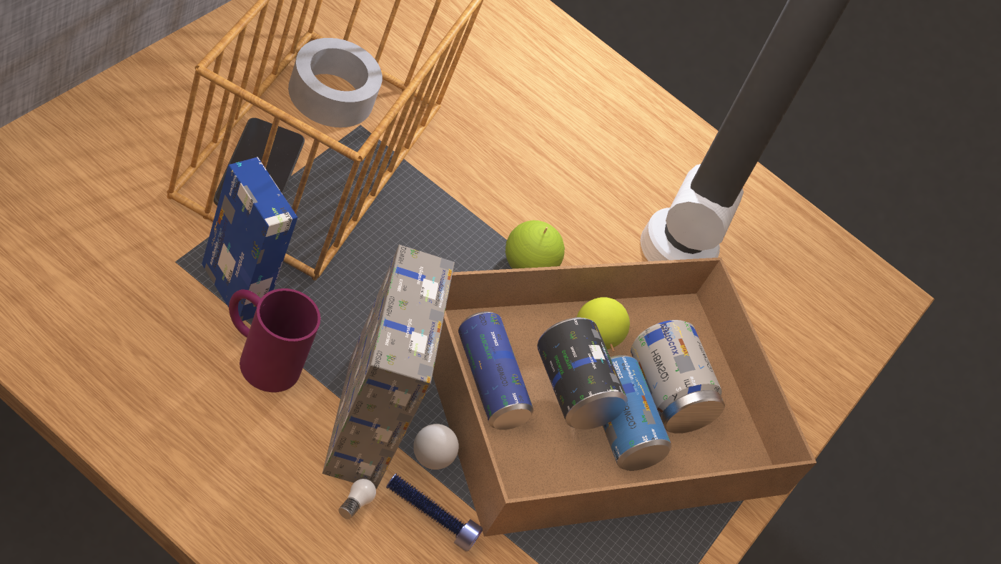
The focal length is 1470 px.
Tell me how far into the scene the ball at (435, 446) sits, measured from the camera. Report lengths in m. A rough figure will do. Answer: 1.6 m.
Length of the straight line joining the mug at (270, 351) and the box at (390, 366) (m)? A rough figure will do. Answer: 0.2 m.
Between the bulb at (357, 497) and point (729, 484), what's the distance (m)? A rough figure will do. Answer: 0.4 m.
